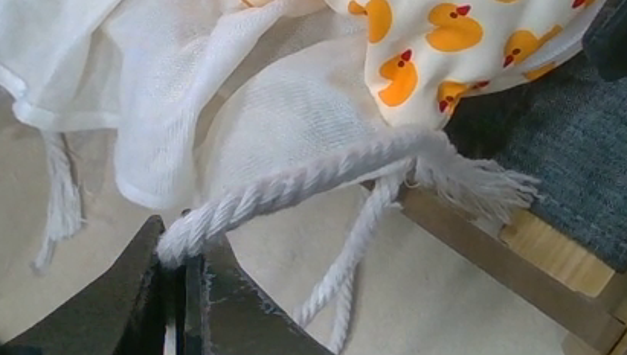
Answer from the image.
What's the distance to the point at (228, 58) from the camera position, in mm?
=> 194
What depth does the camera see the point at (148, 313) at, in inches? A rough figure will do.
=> 4
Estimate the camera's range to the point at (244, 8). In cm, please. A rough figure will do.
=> 20
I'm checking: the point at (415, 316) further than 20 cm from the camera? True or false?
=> True
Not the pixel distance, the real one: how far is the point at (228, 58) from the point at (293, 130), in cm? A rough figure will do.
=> 3
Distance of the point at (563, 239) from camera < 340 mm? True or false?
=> True
